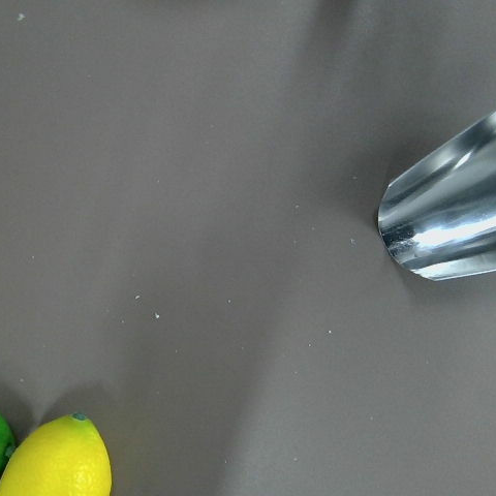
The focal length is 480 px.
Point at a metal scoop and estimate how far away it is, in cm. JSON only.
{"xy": [471, 211], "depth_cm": 30.6}
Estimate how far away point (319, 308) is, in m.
0.325
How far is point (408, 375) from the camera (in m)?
0.317
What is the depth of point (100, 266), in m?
0.342
